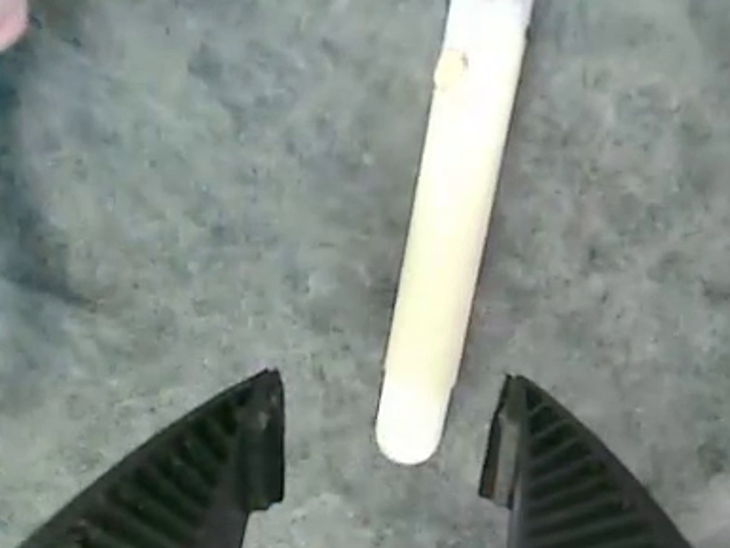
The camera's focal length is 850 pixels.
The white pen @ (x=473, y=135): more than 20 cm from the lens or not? No.
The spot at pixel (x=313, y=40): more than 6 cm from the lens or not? Yes.
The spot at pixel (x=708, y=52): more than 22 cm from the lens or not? No.
